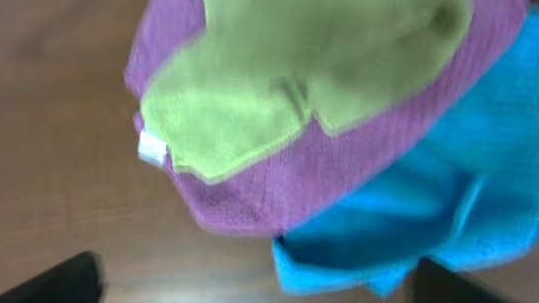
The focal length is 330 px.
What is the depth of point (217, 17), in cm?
23.7
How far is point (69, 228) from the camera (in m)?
0.28
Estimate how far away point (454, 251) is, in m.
0.21
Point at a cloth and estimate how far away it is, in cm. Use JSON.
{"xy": [453, 206], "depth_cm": 21.4}
